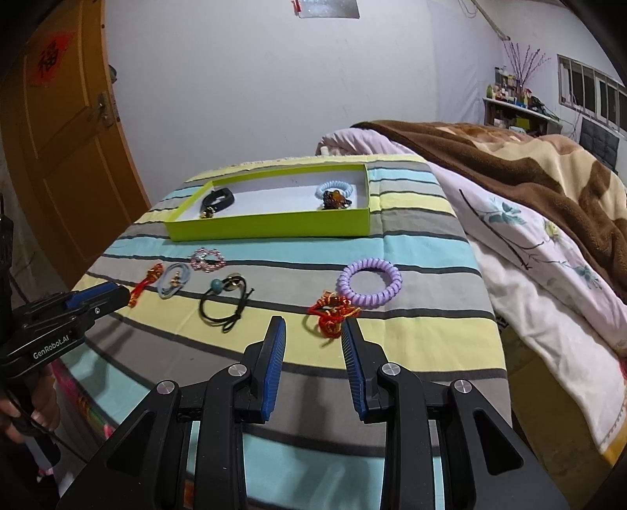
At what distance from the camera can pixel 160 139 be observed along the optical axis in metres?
1.04

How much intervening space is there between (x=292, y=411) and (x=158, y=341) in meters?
0.14

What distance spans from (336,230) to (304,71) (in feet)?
4.36

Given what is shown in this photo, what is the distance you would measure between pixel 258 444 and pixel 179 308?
154 mm

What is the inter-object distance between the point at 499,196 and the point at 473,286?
370mm

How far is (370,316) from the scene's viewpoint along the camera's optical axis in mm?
178

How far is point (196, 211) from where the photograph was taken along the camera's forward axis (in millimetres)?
364

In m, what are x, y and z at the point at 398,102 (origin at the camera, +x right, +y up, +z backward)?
(0.591, 1.097, -1.306)

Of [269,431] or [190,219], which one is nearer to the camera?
[269,431]

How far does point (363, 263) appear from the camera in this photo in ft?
0.71

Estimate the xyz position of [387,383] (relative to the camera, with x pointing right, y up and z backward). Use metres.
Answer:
(0.026, -0.040, -0.072)

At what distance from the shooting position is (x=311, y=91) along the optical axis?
1.15 m

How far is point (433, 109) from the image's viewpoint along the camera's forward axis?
4.545 feet

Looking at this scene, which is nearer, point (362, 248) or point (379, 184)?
point (362, 248)

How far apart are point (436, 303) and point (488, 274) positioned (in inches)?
9.97

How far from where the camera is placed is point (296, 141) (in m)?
1.32

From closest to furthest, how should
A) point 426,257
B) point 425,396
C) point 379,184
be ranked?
point 425,396, point 426,257, point 379,184

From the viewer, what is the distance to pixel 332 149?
0.73 meters

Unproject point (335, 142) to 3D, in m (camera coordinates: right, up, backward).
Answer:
(0.076, 0.394, -0.716)

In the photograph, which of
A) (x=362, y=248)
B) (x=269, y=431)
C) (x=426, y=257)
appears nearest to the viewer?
(x=269, y=431)

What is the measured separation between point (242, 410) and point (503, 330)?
418mm

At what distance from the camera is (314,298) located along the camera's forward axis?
20.1 cm
